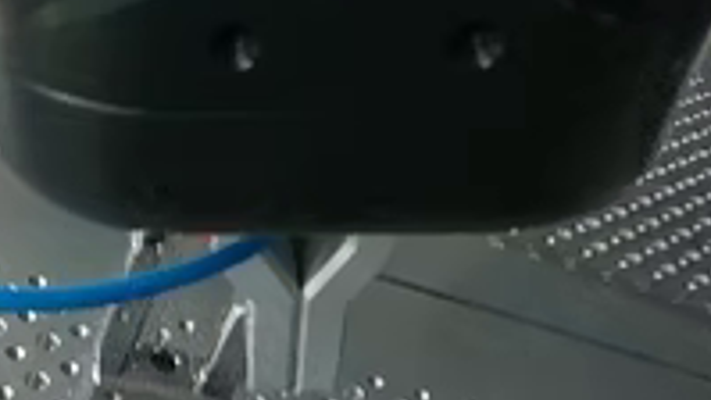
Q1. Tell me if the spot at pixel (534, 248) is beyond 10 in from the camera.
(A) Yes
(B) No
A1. (A)

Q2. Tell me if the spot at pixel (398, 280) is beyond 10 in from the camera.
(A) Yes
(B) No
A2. (A)

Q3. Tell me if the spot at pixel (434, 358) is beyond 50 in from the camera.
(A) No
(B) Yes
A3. (A)

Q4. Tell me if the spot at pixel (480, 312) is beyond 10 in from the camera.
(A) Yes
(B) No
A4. (A)

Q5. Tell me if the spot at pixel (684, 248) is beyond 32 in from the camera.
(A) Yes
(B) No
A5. (B)

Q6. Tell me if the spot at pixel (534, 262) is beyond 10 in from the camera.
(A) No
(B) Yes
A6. (B)

